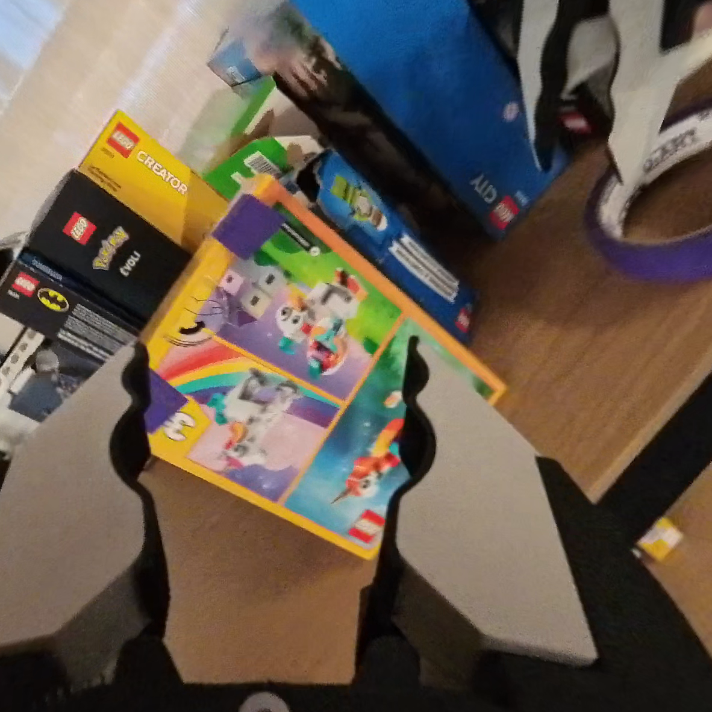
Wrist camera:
> i need the depth for the wooden table at (577, 358)
[m] Answer in JSON.
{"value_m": 0.299}
> Between the colourful toy box at (302, 370) and the spot at (78, 420), which is nearer the lens? Answer in JSON.
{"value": "spot at (78, 420)"}
> Let me know the depth of the spot at (115, 450). [m] Answer in JSON.
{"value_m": 0.085}
> So how far away from us is the spot at (308, 606) in this picture in m? Answer in JSON.
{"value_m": 0.323}
> Work out how far the spot at (493, 529) is from the camera's viewpoint. [m] Answer in JSON.
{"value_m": 0.078}
> Okay, how far behind the spot at (268, 470) does the spot at (446, 306) sit in m? Answer in JSON.
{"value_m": 0.081}
> Tell me if the spot at (371, 710) is nearer to the camera than 0.08 meters. Answer in JSON.
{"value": true}
